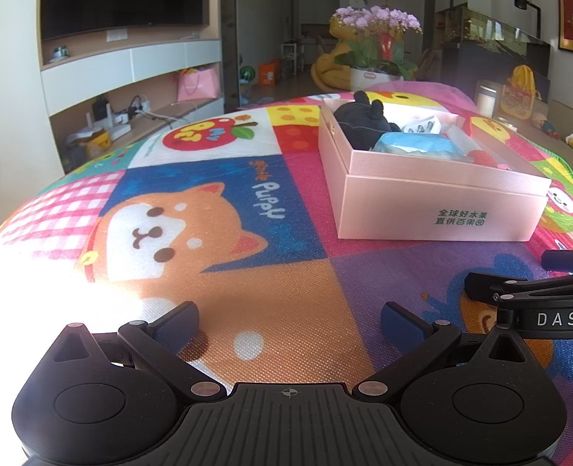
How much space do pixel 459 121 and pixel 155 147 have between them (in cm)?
42.2

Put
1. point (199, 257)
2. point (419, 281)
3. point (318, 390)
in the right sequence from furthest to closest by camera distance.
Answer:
point (199, 257) > point (419, 281) > point (318, 390)

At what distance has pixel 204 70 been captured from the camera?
73.74 inches

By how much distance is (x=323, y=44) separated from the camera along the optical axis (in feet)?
12.292

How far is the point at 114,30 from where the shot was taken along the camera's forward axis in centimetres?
104.7

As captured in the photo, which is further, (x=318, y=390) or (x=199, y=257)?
(x=199, y=257)

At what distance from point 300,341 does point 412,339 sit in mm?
61

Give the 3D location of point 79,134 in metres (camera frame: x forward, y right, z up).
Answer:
(1.043, -0.997, 0.478)

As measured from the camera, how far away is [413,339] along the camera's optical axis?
3.97 inches

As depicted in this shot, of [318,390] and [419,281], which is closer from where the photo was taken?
[318,390]

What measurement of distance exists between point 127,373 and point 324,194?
22.7 cm

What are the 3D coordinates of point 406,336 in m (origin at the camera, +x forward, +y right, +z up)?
(0.108, 0.051, -0.044)

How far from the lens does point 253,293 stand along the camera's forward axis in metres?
0.167

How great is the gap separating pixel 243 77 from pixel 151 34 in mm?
1355

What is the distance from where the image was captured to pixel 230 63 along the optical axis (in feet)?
7.420

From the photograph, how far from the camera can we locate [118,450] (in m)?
0.035

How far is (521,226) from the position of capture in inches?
7.51

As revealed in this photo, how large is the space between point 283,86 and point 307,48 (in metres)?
2.142

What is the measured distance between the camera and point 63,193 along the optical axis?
0.273 m

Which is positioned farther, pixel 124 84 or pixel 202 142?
pixel 124 84

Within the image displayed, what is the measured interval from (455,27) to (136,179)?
261.8cm

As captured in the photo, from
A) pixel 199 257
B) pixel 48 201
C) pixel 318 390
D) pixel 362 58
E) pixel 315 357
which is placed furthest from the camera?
pixel 362 58

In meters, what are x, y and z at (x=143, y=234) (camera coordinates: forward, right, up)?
(0.213, -0.117, -0.001)
